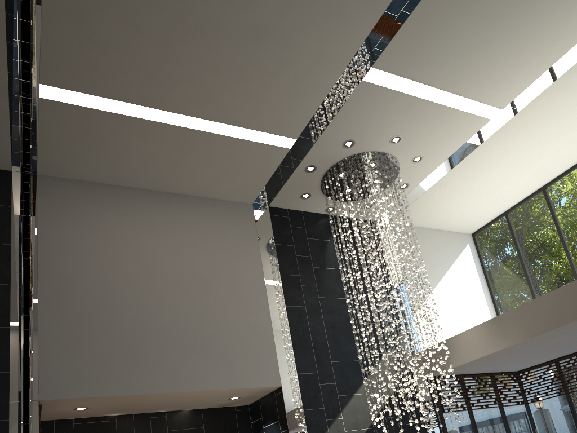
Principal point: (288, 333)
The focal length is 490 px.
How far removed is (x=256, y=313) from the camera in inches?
293

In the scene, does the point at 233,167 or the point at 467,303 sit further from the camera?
the point at 467,303

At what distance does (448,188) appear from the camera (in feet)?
28.5

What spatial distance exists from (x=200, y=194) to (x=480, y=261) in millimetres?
6178

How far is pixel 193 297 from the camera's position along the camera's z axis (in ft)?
23.2

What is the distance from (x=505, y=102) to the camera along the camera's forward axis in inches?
267

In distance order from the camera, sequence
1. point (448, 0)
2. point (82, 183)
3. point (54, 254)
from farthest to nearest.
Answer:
point (82, 183) → point (54, 254) → point (448, 0)

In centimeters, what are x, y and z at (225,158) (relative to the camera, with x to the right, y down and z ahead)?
(-91, -250, 695)

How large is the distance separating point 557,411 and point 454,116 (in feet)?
18.3

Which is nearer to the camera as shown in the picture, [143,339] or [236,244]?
[143,339]

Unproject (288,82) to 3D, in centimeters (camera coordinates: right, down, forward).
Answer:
(0, -300, 583)

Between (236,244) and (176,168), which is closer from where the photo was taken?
(176,168)

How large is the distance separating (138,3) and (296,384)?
4995 millimetres

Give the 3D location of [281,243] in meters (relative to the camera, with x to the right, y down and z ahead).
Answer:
(-0.12, -1.51, 8.14)

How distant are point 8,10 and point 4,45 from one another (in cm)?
40

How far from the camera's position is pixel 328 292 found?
8.23 m

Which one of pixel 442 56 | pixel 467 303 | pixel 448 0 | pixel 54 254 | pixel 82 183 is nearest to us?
pixel 448 0

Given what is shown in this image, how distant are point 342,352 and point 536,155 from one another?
15.2 ft

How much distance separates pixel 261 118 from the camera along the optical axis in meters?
6.32

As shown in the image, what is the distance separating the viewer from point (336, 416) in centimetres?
746

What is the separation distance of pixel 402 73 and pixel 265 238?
316 centimetres

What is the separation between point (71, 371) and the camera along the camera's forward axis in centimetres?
596

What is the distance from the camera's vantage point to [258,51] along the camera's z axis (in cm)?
534
